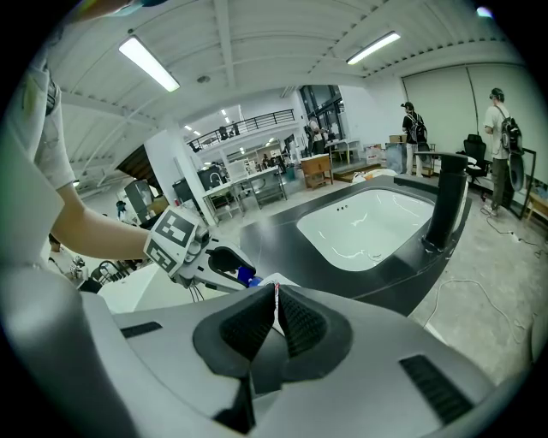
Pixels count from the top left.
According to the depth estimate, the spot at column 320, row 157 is 109.9 in from the camera.
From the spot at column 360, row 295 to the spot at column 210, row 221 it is 128.4 in.
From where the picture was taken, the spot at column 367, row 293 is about 6.5 in away.
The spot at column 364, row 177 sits 64.5 in from the camera.
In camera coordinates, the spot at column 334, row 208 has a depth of 19.5 in.
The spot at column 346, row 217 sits 19.2 in from the camera.
